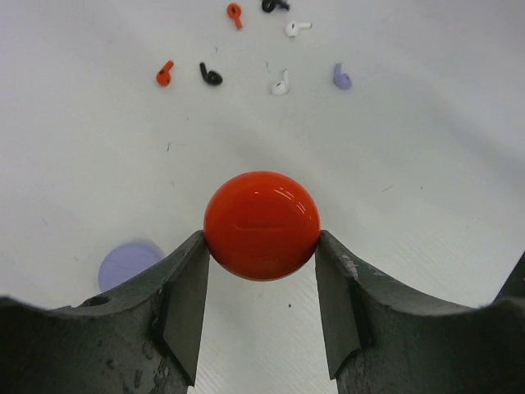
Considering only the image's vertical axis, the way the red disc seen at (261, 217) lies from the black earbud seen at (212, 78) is down.
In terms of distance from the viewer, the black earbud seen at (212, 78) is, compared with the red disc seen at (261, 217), farther.
